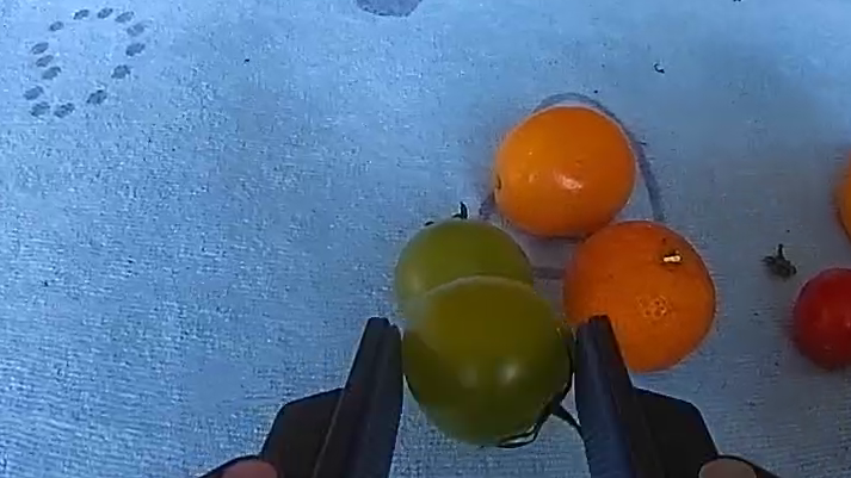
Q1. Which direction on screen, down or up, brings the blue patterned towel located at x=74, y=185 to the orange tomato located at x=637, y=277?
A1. down

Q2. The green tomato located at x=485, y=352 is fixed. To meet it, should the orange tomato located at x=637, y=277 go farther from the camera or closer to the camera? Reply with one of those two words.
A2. closer

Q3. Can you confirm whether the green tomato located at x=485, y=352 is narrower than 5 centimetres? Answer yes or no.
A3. Yes.

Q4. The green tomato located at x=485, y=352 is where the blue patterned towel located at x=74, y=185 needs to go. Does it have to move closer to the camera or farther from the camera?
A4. closer

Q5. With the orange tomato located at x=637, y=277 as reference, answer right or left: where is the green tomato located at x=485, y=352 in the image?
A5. left

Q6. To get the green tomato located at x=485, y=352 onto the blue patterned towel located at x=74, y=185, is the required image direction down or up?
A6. up

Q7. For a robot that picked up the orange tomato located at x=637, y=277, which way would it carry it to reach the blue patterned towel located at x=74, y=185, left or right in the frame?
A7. left

